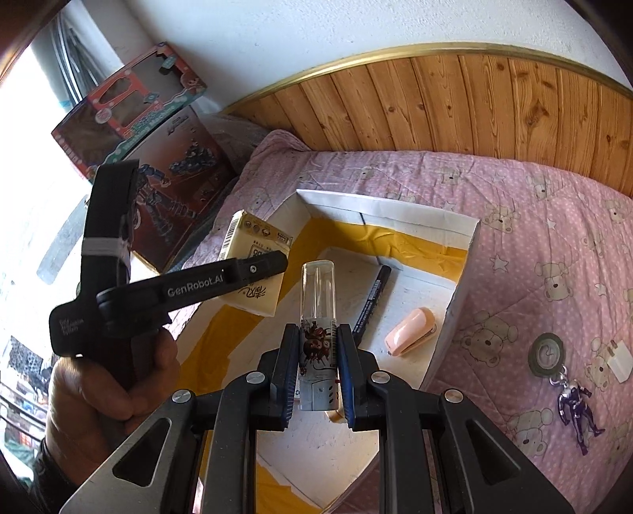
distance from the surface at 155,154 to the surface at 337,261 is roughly 61.6 centimeters
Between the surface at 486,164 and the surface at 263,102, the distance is 57.2 centimeters.
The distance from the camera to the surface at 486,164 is 34.0 centimeters.
